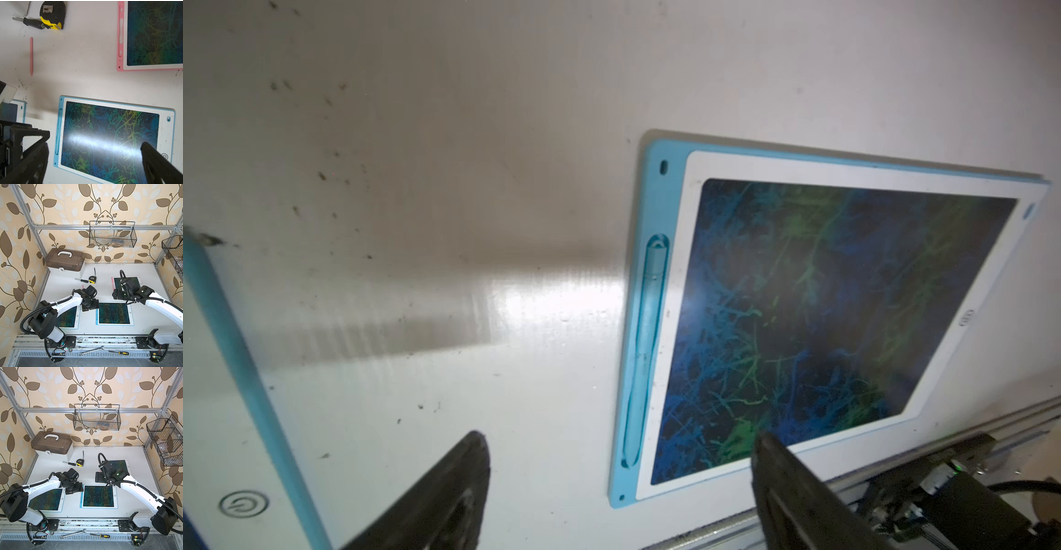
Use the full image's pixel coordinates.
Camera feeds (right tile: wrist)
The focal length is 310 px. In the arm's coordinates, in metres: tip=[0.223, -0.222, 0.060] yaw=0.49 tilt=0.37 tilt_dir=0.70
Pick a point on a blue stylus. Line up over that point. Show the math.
Blue stylus: pixel (645, 342)
Where the gripper would land: (582, 352)
Gap right in the picture ≈ 0.028 m
Gap up in the picture ≈ 0.002 m
Picture right, in the arm's axes = (cos(yaw), sin(yaw)) = (cos(0.49), sin(0.49)) = (0.882, 0.471)
Picture up, in the arm's axes = (-sin(yaw), cos(yaw)) = (-0.471, 0.882)
Move = gap right × picture right + gap up × picture up = 0.028 × (0.882, 0.471) + 0.002 × (-0.471, 0.882) = (0.024, 0.015) m
Goal = tip + move = (0.223, -0.222) + (0.024, 0.015) = (0.247, -0.207) m
Length of the move = √(0.024² + 0.015²) = 0.028 m
Already lined up (within 0.02 m)? 0.028 ≥ 0.02, so no
